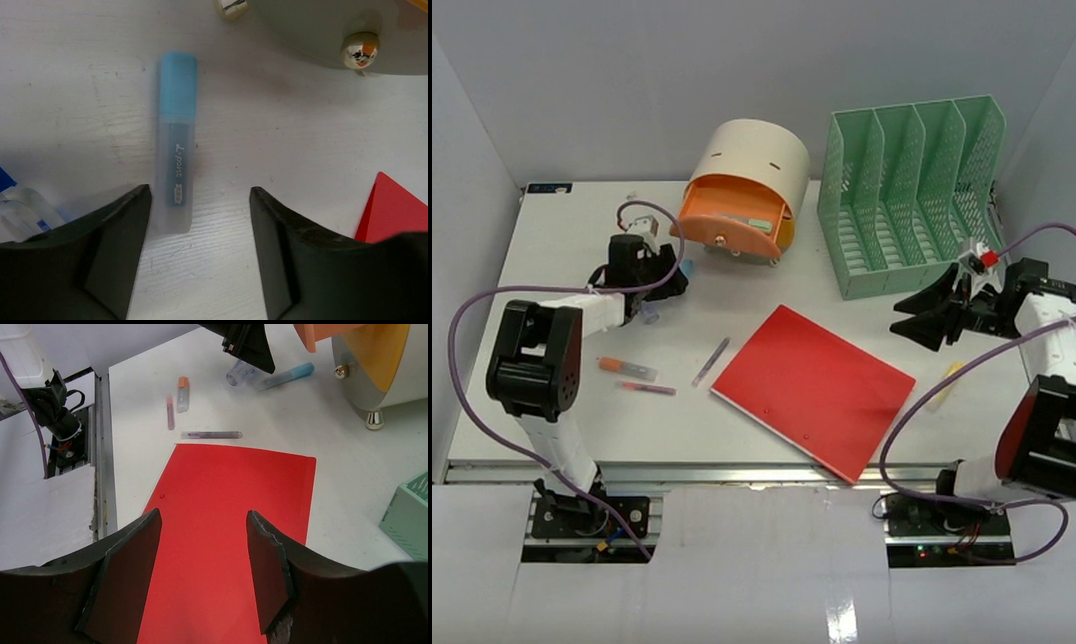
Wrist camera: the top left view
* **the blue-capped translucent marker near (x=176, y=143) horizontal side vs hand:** Left.
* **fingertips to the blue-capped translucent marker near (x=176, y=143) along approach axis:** 35 mm.
